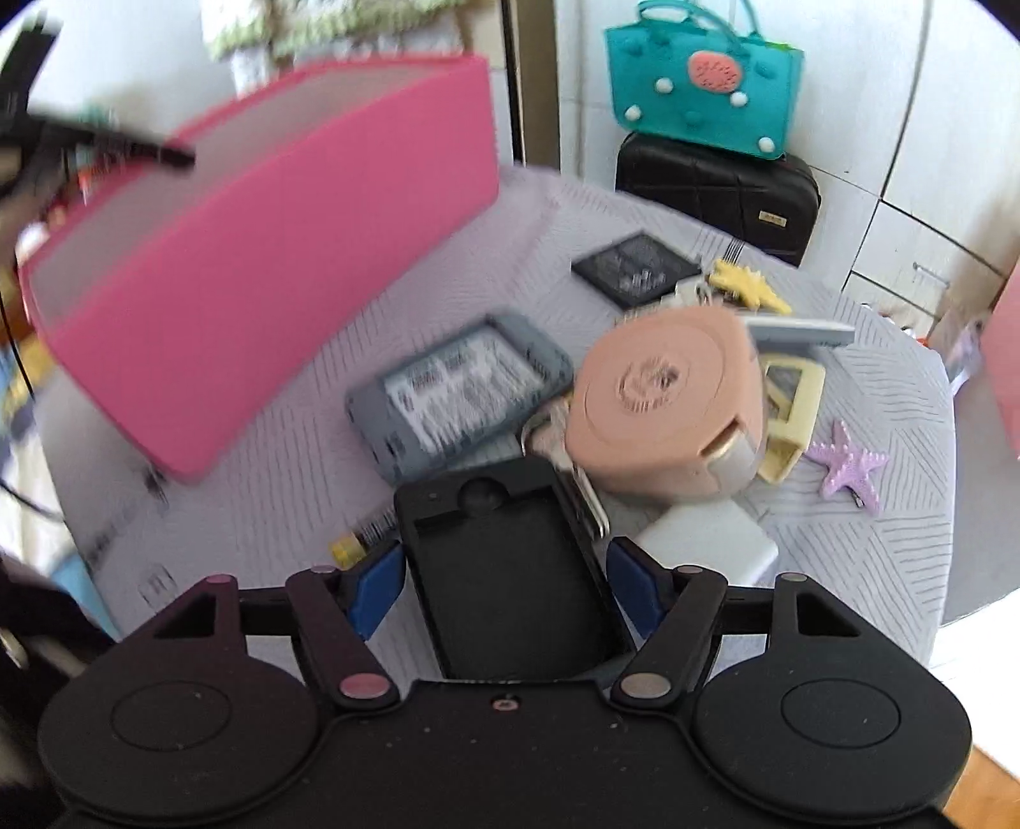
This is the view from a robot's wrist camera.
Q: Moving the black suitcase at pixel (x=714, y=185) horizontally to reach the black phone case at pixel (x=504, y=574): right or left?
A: left
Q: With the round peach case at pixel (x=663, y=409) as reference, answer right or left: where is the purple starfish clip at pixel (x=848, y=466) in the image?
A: right
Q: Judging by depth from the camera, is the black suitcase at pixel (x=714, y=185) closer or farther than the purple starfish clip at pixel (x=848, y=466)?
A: farther
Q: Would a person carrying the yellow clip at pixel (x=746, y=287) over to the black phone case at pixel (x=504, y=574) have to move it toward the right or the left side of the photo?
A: left
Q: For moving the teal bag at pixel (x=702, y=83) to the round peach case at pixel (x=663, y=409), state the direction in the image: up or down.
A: down
